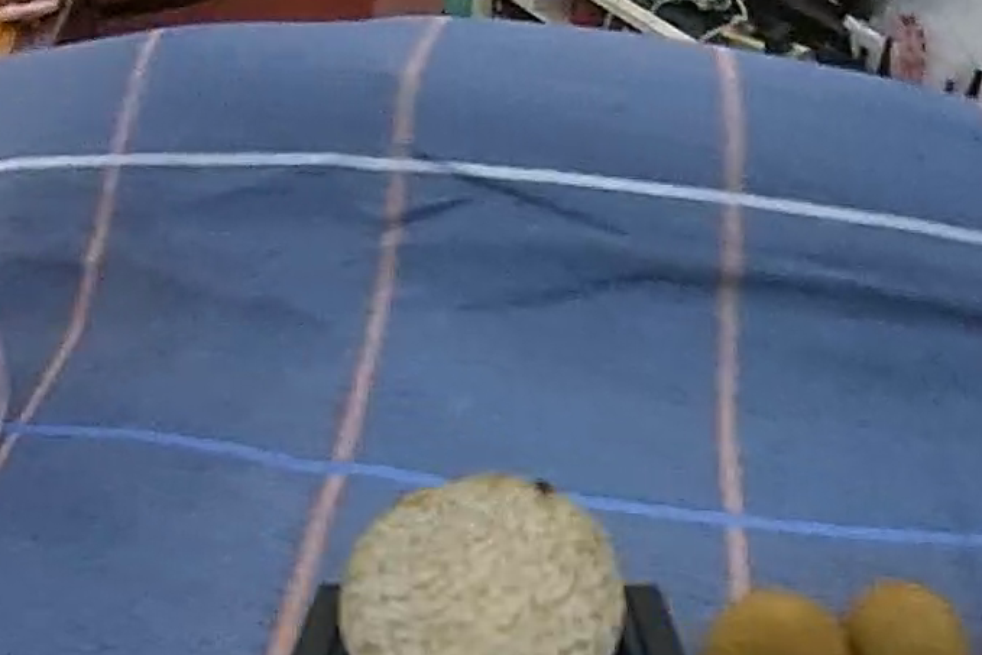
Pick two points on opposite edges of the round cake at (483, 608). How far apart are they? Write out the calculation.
Actual span ≈ 3.3 cm
Edge pixels: (339, 608), (622, 608)
Span in pixels = 622 - 339 = 283 px
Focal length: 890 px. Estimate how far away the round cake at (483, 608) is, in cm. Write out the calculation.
Depth = focal length · actual span / span in pixels = 890 · 3.3 / 283 = 10.4 cm
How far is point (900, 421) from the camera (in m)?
0.213
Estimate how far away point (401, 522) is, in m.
0.108
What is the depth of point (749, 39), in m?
1.364
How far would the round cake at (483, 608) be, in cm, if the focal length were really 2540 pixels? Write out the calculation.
Depth = focal length · actual span / span in pixels = 2540 · 3.3 / 283 = 29.6 cm
